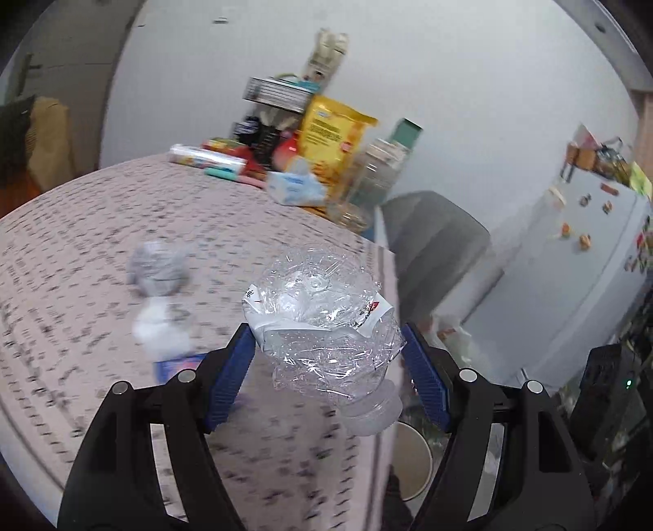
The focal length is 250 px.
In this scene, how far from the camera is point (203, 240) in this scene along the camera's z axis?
1.136ft

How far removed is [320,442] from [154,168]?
62.5 centimetres

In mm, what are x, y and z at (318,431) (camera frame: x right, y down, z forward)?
(-7, 156, 194)

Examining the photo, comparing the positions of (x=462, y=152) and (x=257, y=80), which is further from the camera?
(x=462, y=152)

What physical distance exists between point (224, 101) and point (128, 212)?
909 millimetres

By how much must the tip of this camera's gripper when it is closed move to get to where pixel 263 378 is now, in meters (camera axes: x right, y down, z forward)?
(-0.060, 0.077, 0.089)

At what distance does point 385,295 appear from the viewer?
1.430ft

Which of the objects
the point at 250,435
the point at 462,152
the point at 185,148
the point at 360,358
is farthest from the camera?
the point at 462,152

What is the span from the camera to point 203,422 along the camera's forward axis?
5.7 cm

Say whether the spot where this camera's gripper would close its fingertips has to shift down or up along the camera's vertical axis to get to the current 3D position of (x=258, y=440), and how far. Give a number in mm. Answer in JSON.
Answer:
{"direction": "down", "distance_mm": 114}

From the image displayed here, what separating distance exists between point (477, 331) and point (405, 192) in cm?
76.8

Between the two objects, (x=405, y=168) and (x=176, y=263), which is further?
(x=405, y=168)

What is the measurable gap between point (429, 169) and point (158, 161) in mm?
960

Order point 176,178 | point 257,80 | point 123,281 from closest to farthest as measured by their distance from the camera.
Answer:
point 123,281
point 176,178
point 257,80

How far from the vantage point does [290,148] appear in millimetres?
720

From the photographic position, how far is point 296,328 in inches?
4.25

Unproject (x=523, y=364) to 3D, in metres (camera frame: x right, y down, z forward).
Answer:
(0.777, 0.403, 0.703)

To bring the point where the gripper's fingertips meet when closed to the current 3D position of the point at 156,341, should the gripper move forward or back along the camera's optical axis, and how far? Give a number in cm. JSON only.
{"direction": "forward", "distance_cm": 3.7}

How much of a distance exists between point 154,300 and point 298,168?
44.9cm

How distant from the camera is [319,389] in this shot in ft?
0.329

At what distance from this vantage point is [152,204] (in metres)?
0.356

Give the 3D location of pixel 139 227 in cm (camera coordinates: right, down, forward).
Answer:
(-28.3, -5.2, 30.0)

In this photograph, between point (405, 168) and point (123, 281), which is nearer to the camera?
point (123, 281)

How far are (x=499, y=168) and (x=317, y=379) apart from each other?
3.780 feet

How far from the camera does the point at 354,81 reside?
810 millimetres

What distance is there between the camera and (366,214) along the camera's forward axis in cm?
61.5

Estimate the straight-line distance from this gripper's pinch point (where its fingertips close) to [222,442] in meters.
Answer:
0.139
